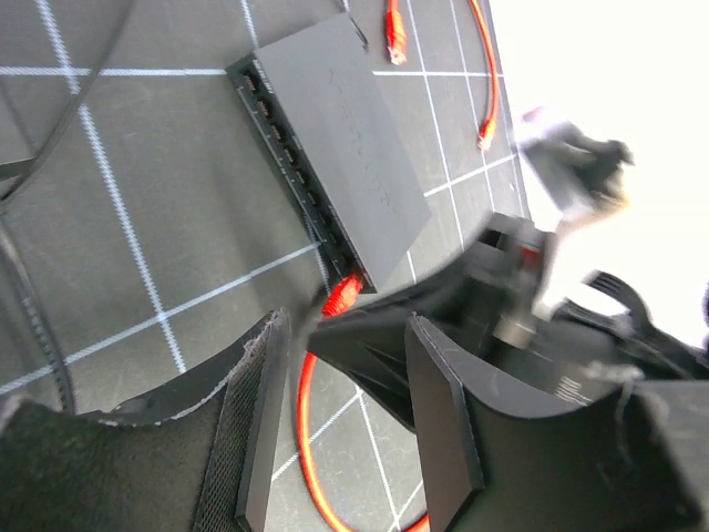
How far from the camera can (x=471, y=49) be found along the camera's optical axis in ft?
1.654

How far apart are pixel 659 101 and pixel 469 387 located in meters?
0.629

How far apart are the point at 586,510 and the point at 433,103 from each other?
421 millimetres

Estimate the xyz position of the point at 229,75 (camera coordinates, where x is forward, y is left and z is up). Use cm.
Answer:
(23.6, 6.9, 10.5)

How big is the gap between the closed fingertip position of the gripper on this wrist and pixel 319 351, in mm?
95

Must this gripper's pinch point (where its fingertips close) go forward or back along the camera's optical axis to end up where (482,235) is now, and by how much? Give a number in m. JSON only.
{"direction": "forward", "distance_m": 0.043}

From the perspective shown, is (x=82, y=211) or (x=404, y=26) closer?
(x=82, y=211)

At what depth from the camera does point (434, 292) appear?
7.84 inches

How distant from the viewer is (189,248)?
211 mm

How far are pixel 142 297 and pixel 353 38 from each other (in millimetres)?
211

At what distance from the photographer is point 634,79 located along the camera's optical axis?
54.8 cm

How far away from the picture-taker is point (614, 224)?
0.142m

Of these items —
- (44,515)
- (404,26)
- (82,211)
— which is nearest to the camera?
(44,515)

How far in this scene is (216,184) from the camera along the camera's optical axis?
0.225 m

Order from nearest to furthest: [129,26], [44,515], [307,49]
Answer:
1. [44,515]
2. [129,26]
3. [307,49]

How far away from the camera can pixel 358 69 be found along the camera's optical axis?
287mm

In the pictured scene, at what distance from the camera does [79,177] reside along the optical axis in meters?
0.175

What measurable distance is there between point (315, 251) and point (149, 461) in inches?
9.05

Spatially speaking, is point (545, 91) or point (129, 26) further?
point (545, 91)

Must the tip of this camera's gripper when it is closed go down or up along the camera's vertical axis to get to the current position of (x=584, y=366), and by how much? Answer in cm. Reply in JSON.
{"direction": "down", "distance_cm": 1.9}

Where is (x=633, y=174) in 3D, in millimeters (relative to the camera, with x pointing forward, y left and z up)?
(135, -87, 29)

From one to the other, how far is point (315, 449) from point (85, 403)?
13.7 centimetres

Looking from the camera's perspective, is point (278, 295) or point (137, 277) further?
point (278, 295)

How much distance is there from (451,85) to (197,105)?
12.37 inches

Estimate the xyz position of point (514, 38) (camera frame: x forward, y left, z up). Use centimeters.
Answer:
(60.6, -22.3, 32.3)

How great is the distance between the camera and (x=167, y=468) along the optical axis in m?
0.054

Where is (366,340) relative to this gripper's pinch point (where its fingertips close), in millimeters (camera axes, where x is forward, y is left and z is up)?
(67, -9, -18)
